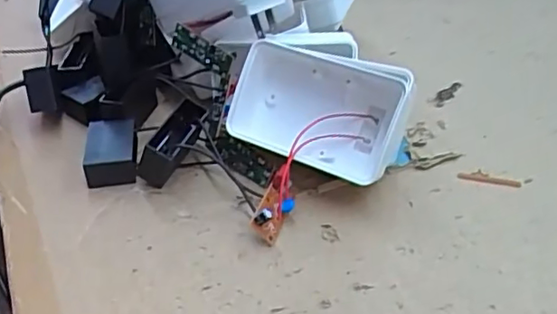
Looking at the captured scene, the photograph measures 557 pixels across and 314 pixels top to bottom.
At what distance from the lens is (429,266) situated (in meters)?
0.287

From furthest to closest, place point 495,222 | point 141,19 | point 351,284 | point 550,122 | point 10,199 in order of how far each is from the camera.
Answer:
point 141,19 → point 550,122 → point 10,199 → point 495,222 → point 351,284

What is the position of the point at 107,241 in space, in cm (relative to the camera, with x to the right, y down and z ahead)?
(-9.0, 4.4, 31.0)

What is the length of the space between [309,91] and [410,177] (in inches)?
2.89

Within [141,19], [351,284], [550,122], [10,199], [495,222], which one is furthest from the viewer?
[141,19]

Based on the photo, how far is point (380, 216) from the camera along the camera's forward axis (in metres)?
0.319

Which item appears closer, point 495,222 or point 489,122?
point 495,222

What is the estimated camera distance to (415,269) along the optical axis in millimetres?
287

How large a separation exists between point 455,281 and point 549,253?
0.163ft

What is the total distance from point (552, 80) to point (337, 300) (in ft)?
0.794

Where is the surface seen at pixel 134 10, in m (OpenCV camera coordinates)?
(-0.101, -0.103, 0.420)

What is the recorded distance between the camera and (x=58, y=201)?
34.0 centimetres

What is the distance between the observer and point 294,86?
0.343 metres

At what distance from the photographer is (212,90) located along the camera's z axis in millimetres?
379

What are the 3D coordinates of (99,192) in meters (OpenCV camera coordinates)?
(-0.105, 0.021, 0.345)

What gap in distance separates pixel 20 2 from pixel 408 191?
19.09 inches

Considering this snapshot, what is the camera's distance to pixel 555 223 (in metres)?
0.309

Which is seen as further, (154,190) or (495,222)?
(154,190)

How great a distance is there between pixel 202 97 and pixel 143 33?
0.076m

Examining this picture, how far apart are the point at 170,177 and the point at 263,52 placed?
90 millimetres

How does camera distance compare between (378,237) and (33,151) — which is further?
(33,151)

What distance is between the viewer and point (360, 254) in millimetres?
294

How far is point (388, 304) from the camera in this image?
0.883ft
